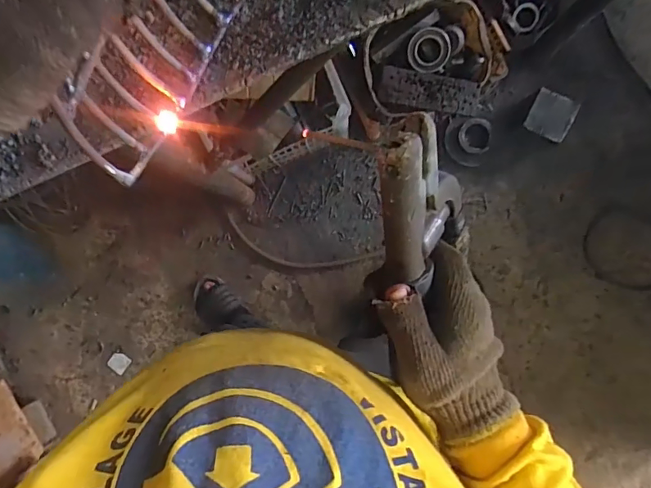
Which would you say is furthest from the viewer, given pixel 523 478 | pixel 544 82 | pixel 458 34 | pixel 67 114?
pixel 544 82

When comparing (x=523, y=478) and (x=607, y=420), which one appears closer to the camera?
(x=523, y=478)

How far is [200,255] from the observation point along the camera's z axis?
1.256 metres

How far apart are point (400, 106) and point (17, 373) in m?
1.209

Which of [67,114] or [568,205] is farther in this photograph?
[568,205]

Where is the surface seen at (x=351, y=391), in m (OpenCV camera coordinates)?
(0.015, 0.087, 0.281)

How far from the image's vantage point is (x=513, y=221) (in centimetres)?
121.1

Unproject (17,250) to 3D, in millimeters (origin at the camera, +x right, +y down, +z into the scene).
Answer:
(-792, 18, 1193)

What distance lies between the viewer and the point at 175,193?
123.4cm

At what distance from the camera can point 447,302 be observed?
1.088ft

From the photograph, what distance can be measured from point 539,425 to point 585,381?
1037mm

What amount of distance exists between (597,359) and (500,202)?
46.1cm

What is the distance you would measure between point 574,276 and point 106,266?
3.958 ft

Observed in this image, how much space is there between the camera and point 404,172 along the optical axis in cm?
27.0

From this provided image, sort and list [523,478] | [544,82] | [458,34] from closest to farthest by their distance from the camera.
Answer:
[523,478], [458,34], [544,82]

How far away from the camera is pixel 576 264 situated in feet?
3.943

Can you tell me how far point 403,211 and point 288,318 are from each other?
997 millimetres

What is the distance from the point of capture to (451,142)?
1.174 m

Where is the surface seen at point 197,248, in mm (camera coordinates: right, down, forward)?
(-341, 12, 1256)

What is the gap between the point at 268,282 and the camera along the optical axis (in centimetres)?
124.3

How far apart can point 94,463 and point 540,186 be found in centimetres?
117.6

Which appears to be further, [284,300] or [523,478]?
[284,300]

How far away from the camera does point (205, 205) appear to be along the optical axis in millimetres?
1231
